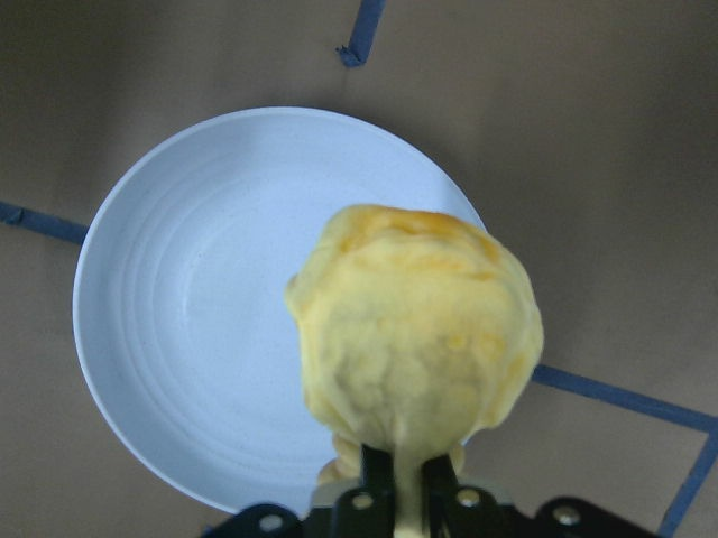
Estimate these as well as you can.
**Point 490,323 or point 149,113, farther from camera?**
point 149,113

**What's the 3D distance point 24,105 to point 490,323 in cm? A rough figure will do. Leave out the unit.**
24

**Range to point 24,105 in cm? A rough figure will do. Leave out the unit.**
24

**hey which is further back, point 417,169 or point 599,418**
point 599,418

